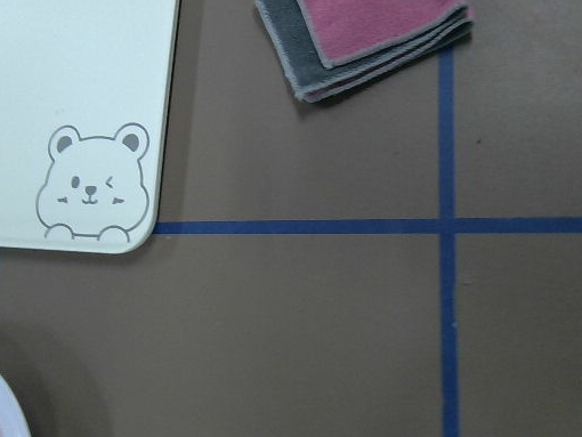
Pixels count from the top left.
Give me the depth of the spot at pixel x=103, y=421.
About 40.5 centimeters
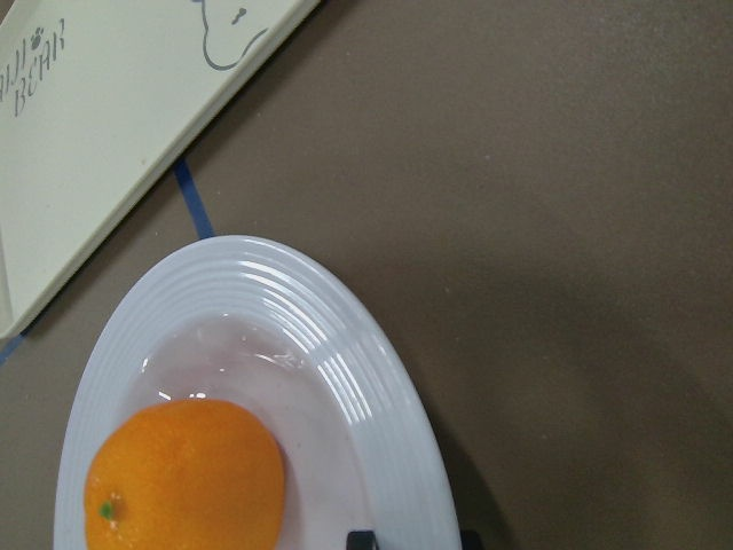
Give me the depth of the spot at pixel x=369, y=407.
About 14.8 centimeters
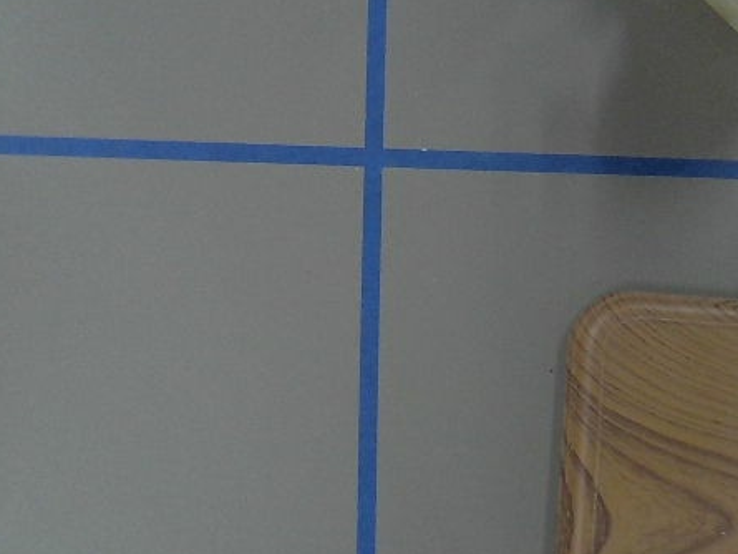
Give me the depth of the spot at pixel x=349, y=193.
About 41.0 centimeters
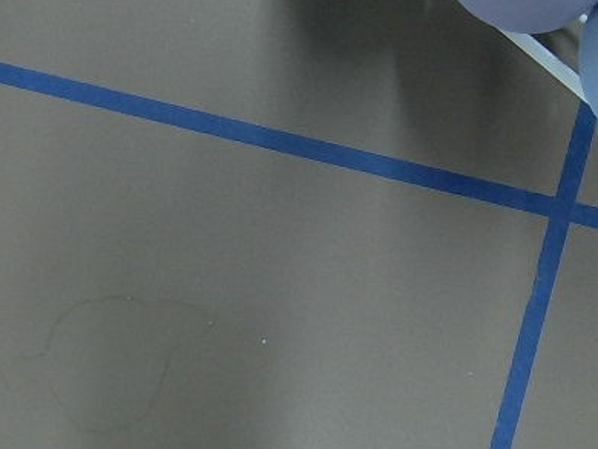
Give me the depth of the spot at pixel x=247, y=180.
About 34.7 centimeters
